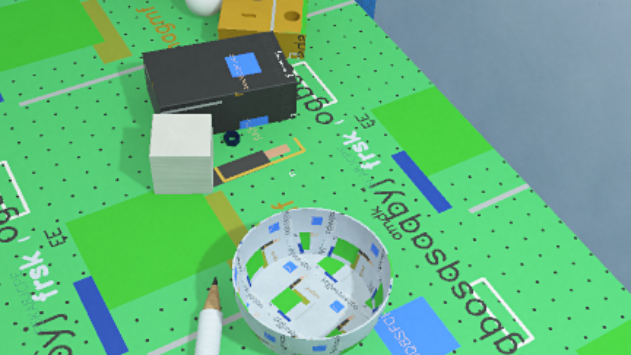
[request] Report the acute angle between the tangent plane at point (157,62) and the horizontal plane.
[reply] Roughly 0°
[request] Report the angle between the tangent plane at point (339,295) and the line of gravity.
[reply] Roughly 90°
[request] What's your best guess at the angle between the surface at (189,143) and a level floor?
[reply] Roughly 0°
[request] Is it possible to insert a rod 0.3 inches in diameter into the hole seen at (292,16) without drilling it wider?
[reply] Yes
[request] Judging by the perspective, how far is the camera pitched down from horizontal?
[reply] Roughly 48°
